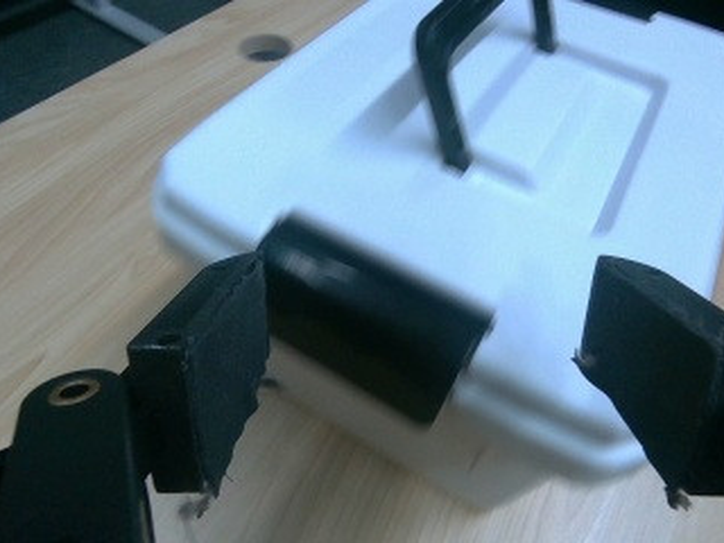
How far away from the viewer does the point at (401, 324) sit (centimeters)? 13.4cm.
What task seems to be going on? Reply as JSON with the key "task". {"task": "working the black latch on a white box"}
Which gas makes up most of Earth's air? Nitrogen
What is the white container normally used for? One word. Storage
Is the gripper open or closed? It's open
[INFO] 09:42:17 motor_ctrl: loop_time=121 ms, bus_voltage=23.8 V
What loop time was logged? The logged loop time was 121 ms.
